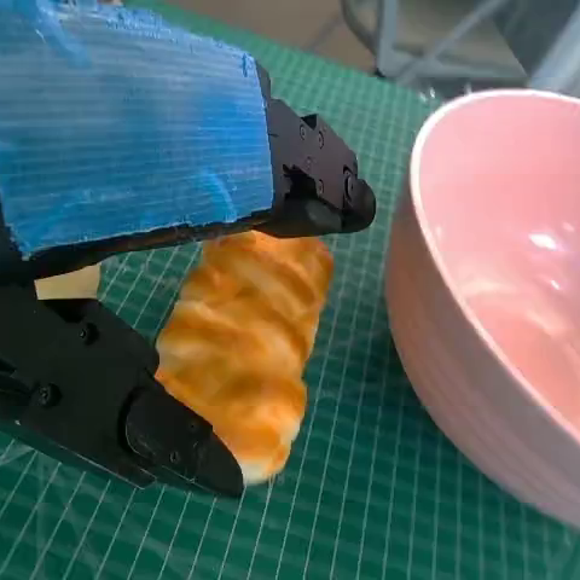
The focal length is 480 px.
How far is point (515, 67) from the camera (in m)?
1.138
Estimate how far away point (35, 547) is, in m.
0.158
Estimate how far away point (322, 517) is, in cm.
18.3
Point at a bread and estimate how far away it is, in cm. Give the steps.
Position in the image: (245, 340)
Edges: (158, 335), (305, 365)
Apparent size = sqrt((305 - 158)^2 + (365 - 335)^2) = 150 px
Actual size: about 5.5 cm
Depth = focal length * actual size / apparent size = 480 * 5.5 / 150 = 17.6 cm
